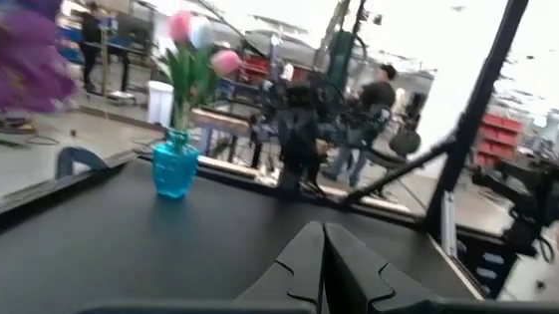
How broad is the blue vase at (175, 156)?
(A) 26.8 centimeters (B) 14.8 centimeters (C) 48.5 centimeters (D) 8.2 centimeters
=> (D)
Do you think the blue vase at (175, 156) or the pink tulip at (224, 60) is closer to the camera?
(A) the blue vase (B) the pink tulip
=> (B)
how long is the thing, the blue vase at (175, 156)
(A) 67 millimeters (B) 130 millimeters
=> (B)
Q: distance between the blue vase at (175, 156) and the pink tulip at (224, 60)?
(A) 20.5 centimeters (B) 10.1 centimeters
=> (A)
